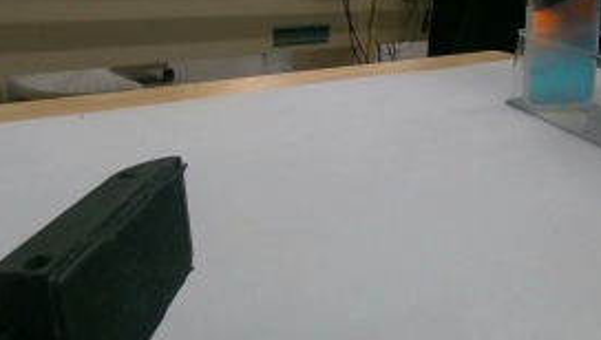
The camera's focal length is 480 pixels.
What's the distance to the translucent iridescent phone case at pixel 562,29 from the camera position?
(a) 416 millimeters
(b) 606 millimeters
a
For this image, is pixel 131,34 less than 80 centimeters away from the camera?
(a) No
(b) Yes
a
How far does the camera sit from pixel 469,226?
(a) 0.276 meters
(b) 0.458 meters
a
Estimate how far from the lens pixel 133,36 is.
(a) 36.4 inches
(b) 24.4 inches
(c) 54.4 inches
c
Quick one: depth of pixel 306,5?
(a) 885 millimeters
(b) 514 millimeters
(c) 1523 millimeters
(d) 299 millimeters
c
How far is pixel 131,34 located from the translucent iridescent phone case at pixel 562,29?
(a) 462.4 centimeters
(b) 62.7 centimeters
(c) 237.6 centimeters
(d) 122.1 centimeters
d
